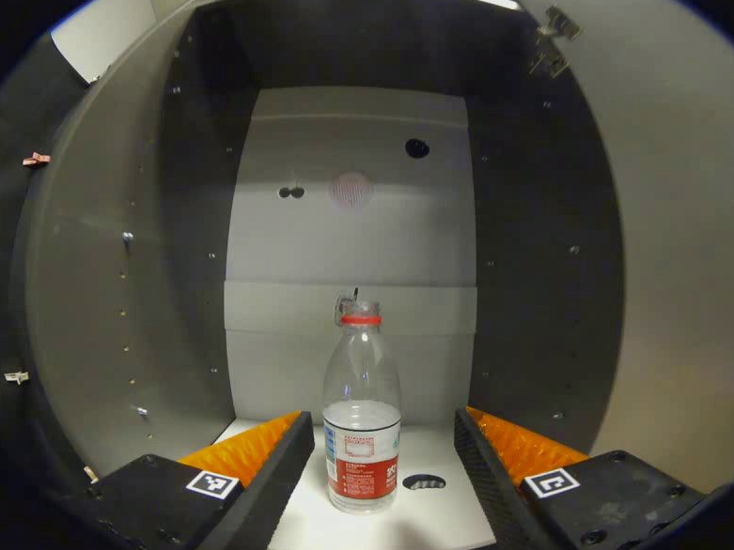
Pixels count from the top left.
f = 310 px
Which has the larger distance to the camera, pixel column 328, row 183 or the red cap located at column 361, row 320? Pixel column 328, row 183.
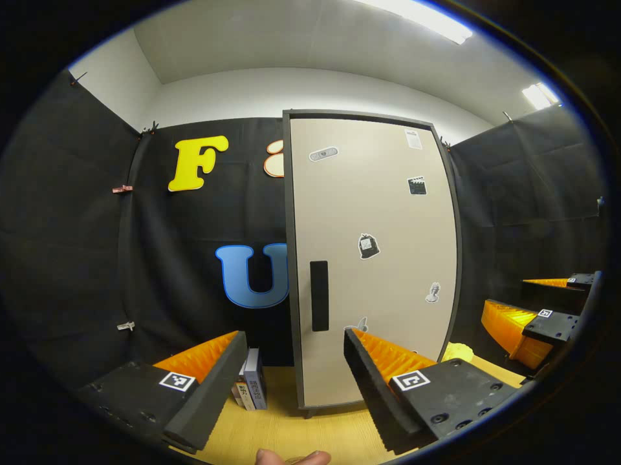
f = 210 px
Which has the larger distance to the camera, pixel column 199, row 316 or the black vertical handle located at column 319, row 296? Pixel column 199, row 316.
